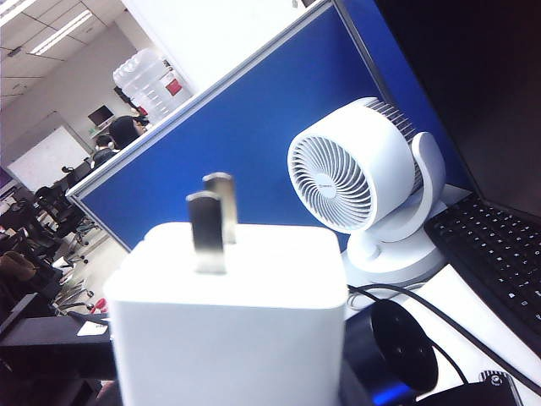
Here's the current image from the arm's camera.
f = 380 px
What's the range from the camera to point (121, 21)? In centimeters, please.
514.0
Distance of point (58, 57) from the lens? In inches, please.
198.8
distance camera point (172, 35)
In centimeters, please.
153.0
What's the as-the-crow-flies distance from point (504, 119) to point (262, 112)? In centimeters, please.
44.4
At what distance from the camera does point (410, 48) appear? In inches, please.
14.0
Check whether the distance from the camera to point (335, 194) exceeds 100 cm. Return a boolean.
false
